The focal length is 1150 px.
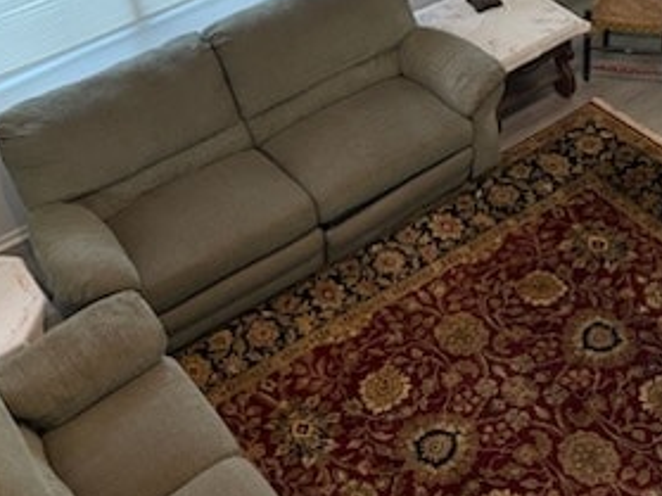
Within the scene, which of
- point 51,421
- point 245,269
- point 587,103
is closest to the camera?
point 51,421

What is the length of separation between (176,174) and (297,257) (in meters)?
0.66

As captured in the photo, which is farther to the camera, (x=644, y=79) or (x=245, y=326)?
(x=644, y=79)

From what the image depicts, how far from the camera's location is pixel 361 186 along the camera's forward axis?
5075mm

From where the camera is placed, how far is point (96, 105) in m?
4.94

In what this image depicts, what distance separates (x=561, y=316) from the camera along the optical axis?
195 inches

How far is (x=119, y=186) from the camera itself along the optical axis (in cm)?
506

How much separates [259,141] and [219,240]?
2.20ft

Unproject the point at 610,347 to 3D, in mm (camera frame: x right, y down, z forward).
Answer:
(1177, 417, 4816)

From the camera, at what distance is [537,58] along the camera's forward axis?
5.79 metres

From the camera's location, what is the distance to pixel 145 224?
4.97 metres

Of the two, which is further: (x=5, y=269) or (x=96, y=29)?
(x=96, y=29)

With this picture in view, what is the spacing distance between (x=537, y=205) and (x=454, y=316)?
0.80 meters

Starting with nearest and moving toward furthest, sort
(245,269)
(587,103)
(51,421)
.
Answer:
(51,421) → (245,269) → (587,103)

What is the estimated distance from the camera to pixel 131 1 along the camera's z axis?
19.3 ft

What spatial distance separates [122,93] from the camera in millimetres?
4986

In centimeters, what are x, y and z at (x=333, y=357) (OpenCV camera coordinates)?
(2, 46, 496)

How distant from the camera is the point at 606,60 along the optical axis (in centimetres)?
620

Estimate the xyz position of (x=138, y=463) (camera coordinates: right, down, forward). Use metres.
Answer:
(-0.65, 0.73, 4.12)

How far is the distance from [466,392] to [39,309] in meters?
1.73

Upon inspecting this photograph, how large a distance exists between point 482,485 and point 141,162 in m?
1.98

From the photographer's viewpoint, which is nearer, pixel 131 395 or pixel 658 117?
pixel 131 395

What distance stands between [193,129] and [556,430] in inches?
79.7
